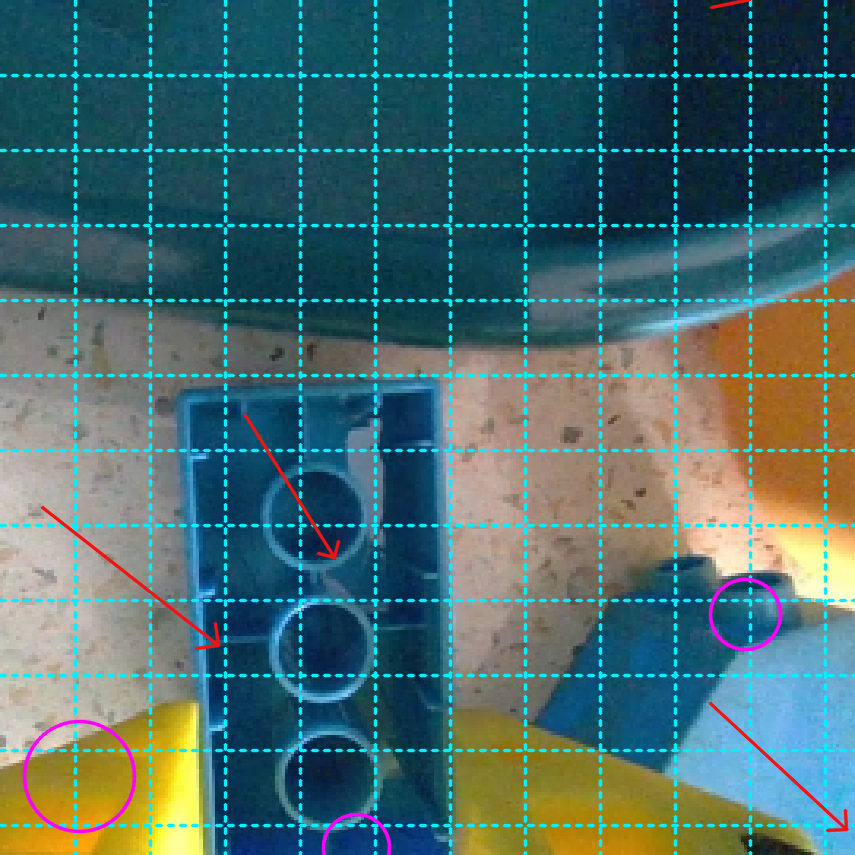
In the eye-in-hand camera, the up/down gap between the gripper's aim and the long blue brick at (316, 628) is 0.2 inches up.
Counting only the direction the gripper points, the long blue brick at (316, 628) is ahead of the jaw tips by 0.7 inches.
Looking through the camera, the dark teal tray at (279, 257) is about 1.8 inches away.
